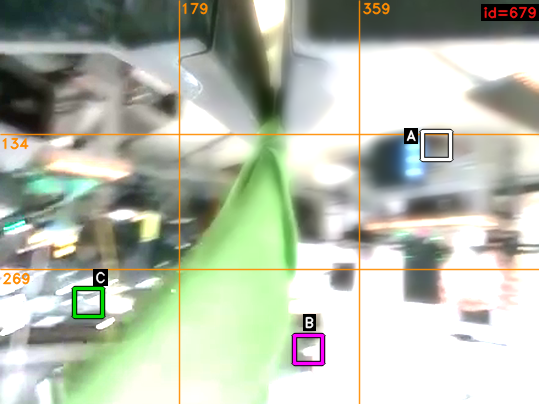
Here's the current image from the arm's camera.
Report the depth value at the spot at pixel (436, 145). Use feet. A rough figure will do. approx. 13 feet
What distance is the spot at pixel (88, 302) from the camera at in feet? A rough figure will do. approx. 15 feet
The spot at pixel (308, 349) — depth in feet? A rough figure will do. approx. 17 feet
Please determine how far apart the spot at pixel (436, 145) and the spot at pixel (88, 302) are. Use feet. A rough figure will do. approx. 13 feet
